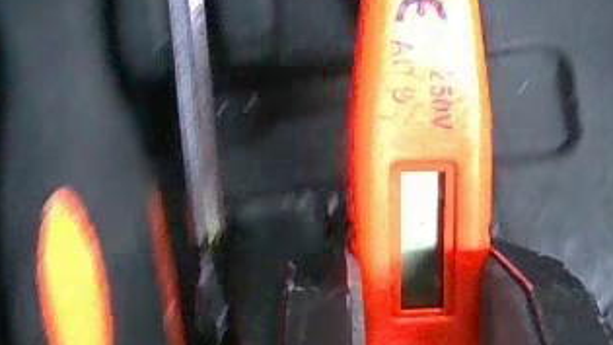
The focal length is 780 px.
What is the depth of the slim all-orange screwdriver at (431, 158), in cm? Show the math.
True size ~ 1.7 cm
Edge pixels: (349, 158), (493, 158)
Apparent size = 493 - 349 = 144 px
Depth = focal length * true size / apparent size = 780 * 1.7 / 144 = 9.2 cm
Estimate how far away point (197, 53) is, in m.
0.113
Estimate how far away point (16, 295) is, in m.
0.107
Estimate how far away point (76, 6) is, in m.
0.108
